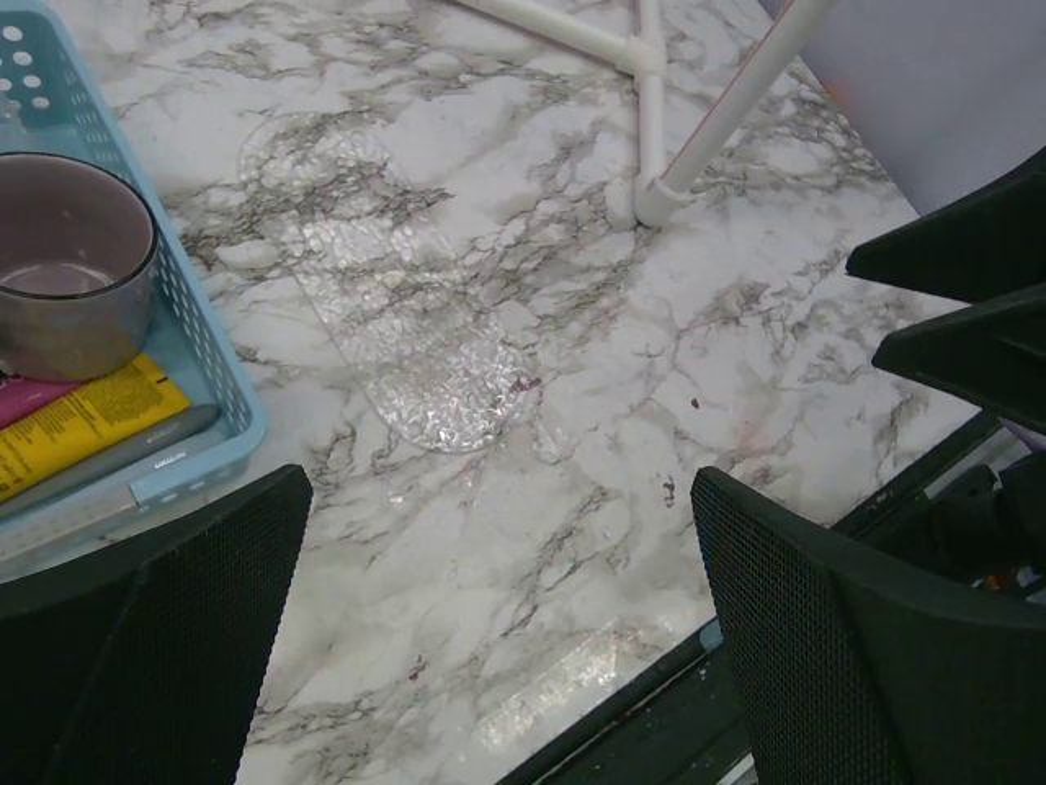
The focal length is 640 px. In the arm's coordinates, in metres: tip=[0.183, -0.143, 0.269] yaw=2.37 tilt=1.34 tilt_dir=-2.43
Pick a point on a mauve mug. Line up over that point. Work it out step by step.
Mauve mug: pixel (77, 229)
Spot straight below the gripper: (359, 619)
Error right in the picture ~ -0.181 m
Error up in the picture ~ 0.189 m
Picture right, in the arm's axes = (cos(yaw), sin(yaw)) = (cos(2.37), sin(2.37)) = (-0.717, 0.697)
Picture up, in the arm's axes = (-sin(yaw), cos(yaw)) = (-0.697, -0.717)
Move = error right * picture right + error up * picture up = -0.181 * (-0.717, 0.697) + 0.189 * (-0.697, -0.717) = (-0.002, -0.262) m
Target = tip + move = (0.183, -0.143) + (-0.002, -0.262) = (0.181, -0.405) m
Distance to move = sqrt((-0.002)**2 + (-0.262)**2) = 0.262 m
Lined up already (within 0.02 m)? 0.262 >= 0.02, so no
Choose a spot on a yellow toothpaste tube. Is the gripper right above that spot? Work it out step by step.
Yellow toothpaste tube: pixel (103, 412)
Spot straight below the gripper: (359, 619)
Error right in the picture ~ -0.151 m
Error up in the picture ~ 0.097 m
Picture right, in the arm's axes = (cos(yaw), sin(yaw)) = (cos(2.37), sin(2.37)) = (-0.717, 0.697)
Picture up, in the arm's axes = (-sin(yaw), cos(yaw)) = (-0.697, -0.717)
Move = error right * picture right + error up * picture up = -0.151 * (-0.717, 0.697) + 0.097 * (-0.697, -0.717) = (0.041, -0.175) m
Target = tip + move = (0.183, -0.143) + (0.041, -0.175) = (0.224, -0.318) m
Distance to move = sqrt(0.041**2 + (-0.175)**2) = 0.180 m
Lined up (within 0.02 m)? 0.180 >= 0.02, so no
